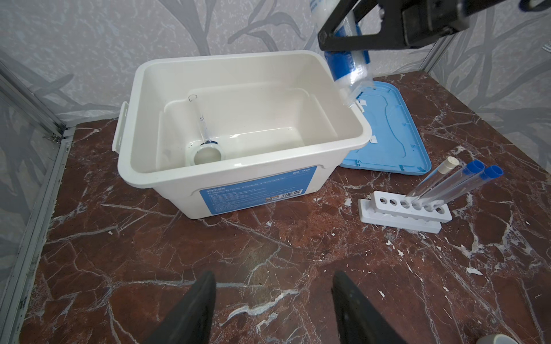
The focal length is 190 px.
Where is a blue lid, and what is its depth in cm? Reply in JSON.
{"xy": [395, 152], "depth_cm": 48.9}
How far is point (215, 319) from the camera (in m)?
0.29
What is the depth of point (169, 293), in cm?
30.0
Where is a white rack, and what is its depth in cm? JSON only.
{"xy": [383, 210], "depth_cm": 35.3}
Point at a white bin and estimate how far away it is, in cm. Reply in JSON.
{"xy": [284, 128], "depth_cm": 49.9}
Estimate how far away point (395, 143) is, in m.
0.51
